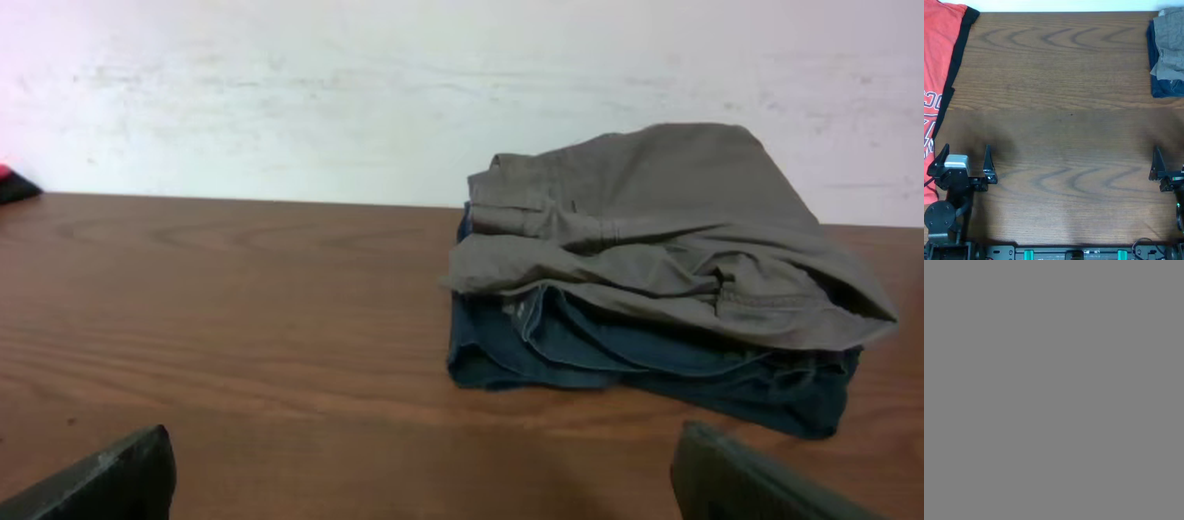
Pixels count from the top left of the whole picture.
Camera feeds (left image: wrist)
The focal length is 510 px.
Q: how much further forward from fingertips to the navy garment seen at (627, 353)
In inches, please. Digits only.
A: 8.0
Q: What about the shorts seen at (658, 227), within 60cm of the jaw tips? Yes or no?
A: yes
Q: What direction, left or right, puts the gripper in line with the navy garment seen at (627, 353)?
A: right
